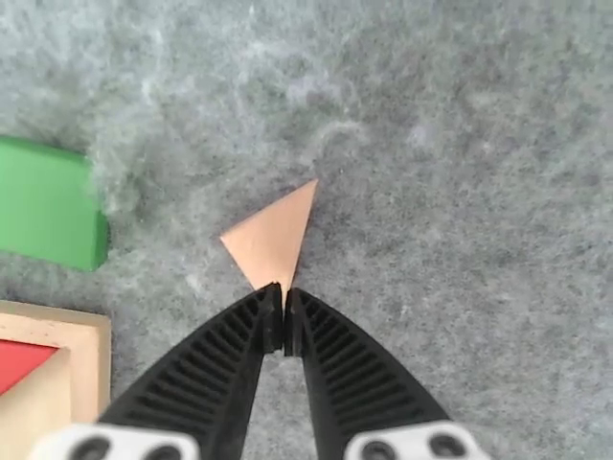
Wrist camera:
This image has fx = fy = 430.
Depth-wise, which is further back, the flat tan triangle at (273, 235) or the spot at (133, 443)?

flat tan triangle at (273, 235)

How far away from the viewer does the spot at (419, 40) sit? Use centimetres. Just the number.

12.5

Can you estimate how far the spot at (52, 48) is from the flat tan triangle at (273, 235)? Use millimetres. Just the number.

87

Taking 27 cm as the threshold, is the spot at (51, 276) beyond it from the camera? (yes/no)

No

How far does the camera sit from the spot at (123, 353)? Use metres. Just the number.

0.153

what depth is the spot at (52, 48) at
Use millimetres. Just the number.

131

